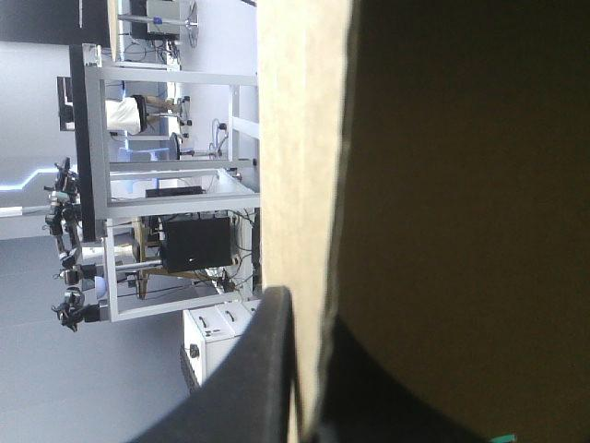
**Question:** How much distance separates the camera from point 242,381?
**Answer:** 75 mm.

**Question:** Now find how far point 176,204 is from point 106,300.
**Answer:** 176 mm.

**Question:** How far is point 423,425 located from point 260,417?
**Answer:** 22 mm.

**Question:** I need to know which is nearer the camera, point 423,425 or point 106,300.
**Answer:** Point 423,425.

